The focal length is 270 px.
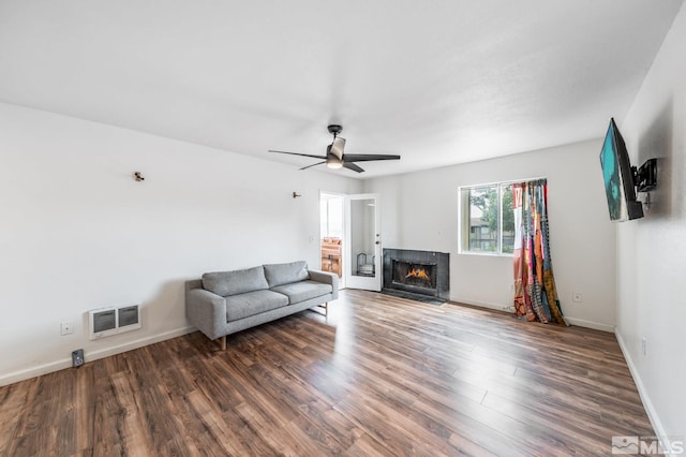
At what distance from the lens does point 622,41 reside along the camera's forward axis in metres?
1.59

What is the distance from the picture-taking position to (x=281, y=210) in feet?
14.8

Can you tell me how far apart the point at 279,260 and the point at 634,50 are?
14.3 ft

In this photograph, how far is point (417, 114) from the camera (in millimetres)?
2574

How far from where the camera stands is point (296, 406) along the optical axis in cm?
204

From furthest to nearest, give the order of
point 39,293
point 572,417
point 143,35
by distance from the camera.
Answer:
point 39,293
point 572,417
point 143,35

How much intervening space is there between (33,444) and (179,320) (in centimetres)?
169

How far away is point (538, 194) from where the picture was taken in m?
3.75

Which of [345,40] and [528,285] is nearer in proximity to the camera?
[345,40]

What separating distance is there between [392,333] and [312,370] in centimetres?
125

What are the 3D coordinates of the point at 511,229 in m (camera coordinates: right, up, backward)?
(2.65, -0.01, -4.19)

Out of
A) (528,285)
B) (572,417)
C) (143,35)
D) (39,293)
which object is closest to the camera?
(143,35)

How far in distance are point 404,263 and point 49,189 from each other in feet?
16.7

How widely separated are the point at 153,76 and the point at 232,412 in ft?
8.29

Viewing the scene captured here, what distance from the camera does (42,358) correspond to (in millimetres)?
2480

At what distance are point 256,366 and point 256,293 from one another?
1.11 metres

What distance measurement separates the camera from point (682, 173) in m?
1.38

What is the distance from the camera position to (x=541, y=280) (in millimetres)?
3699

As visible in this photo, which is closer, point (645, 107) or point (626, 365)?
point (645, 107)

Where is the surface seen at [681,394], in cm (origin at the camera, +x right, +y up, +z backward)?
(176, -86, -139)

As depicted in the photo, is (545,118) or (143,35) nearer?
(143,35)

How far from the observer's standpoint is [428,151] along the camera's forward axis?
3830mm

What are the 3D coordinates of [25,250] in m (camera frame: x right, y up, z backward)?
(-2.87, -0.20, -2.41)
